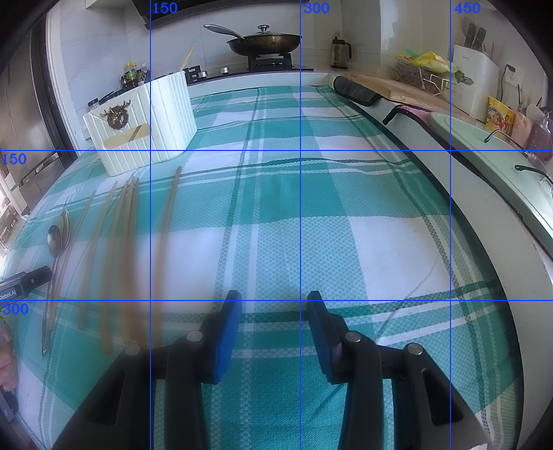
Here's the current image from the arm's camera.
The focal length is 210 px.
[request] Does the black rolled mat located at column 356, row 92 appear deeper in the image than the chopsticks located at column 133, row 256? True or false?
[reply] true
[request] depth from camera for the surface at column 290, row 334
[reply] The surface at column 290, row 334 has a depth from the camera of 11.4 centimetres.
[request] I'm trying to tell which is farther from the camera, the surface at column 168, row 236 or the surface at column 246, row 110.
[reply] Comparing the surface at column 168, row 236 with the surface at column 246, row 110, the object at greater depth is the surface at column 246, row 110.
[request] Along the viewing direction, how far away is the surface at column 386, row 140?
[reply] The camera sees the surface at column 386, row 140 at a depth of 25.6 centimetres.
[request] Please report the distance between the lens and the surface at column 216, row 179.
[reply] In this image, the depth of the surface at column 216, row 179 is roughly 22.3 centimetres.
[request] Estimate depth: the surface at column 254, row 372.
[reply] The distance between the camera and the surface at column 254, row 372 comes out to 10.0 centimetres.
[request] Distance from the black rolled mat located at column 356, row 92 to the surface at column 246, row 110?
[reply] distance from the surface at column 246, row 110 to the black rolled mat located at column 356, row 92 is roughly 23.7 centimetres
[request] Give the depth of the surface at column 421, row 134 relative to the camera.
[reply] The estimated depth of the surface at column 421, row 134 from the camera is 18.1 centimetres.
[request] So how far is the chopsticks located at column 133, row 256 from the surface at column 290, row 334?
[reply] The surface at column 290, row 334 lies at a distance from the chopsticks located at column 133, row 256 of about 14.4 centimetres.
